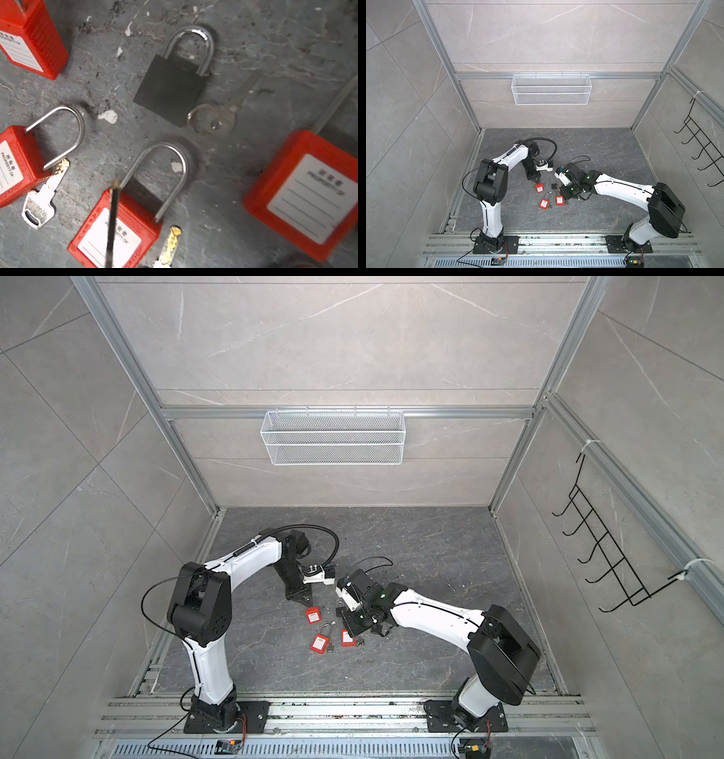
Looking at this photo, what's the depth of the larger red padlock at pixel 314,194?
A) 252 mm
B) 147 mm

B)

how far between the larger red padlock at pixel 314,194 and point 215,91
A) 318 mm
B) 147 mm
C) 68 mm
D) 31 mm

C)

Estimate depth: point 59,169.
A) 39 mm
B) 172 mm
C) 81 mm

B)

Estimate the camera's range to point 164,201.
A) 169 mm
B) 112 mm
C) 384 mm
D) 255 mm

A)

Point 193,243 is how far from point 37,180?
A) 224 mm
B) 491 mm
C) 102 mm

C)

Does the gap between the lens and point 193,243 exceed 400 mm?
A) No
B) Yes

A)

Let me know the depth of point 212,130.
A) 167 mm
B) 41 mm
C) 82 mm
D) 339 mm

A)

how far point 212,130 from point 164,201
A) 48 mm
B) 32 mm
C) 73 mm
D) 110 mm

A)

